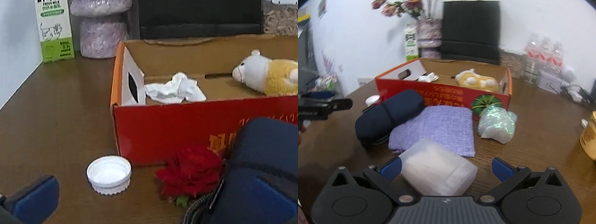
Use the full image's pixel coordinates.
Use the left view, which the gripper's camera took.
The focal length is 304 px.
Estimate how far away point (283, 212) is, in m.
0.104
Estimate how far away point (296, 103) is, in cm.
27.6
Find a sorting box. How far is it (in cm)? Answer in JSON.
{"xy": [252, 116], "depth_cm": 27.9}
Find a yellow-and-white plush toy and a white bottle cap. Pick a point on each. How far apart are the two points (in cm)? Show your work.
Yellow-and-white plush toy: at (280, 77), depth ≈ 37.9 cm
White bottle cap: at (109, 175), depth ≈ 27.0 cm
Difference in the image plane ≈ 23.1 cm
Depth difference = 37.9 - 27.0 = 10.9 cm
Total distance = √(difference in the image plane² + depth difference²) = √(23.1² + 10.9²) = 25.5 cm
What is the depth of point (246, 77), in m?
0.434
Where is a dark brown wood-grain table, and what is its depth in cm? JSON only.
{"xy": [61, 124], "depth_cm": 39.2}
